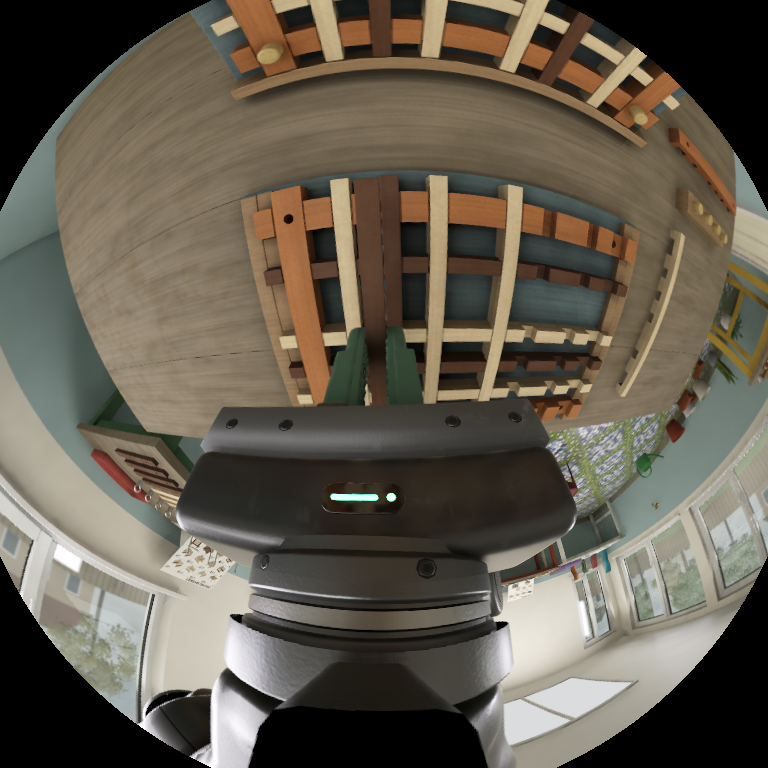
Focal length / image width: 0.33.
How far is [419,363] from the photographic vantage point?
21.4cm

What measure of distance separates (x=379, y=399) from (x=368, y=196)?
127mm

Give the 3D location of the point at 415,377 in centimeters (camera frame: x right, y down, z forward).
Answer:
(1.4, -0.3, 11.1)

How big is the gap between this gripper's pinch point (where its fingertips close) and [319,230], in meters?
0.097

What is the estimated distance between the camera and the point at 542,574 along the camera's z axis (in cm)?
224.8

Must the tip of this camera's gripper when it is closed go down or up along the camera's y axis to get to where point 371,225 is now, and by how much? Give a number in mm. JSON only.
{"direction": "up", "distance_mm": 49}

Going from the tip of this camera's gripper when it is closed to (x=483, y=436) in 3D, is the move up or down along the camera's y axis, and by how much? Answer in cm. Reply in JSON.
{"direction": "down", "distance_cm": 4.3}

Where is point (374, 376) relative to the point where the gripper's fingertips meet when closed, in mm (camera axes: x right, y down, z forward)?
(-2, 23, 2)

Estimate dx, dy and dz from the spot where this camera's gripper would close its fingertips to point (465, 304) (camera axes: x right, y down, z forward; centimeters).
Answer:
(7.3, -3.9, 3.7)

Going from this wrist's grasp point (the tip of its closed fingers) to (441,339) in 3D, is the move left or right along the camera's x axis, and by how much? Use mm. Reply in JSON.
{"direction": "right", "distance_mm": 51}

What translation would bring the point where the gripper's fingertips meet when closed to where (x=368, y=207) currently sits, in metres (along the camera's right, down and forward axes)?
(-0.003, -0.056, -0.061)

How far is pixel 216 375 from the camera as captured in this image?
0.258 metres

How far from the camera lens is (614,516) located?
248.2 cm

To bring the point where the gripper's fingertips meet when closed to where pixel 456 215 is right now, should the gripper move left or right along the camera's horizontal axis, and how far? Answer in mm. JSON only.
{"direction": "right", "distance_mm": 53}

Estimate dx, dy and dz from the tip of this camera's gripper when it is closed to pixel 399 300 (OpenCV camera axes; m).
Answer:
(0.016, -0.033, 0.018)

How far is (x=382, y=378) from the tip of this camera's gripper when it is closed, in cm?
2.5

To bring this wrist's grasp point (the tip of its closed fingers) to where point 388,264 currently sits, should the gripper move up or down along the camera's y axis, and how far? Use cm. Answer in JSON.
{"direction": "up", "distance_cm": 5.5}

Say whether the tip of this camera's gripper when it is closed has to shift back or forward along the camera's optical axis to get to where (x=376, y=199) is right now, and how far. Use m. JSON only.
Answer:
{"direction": "back", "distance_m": 0.063}

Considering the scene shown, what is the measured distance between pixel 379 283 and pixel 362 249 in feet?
0.067
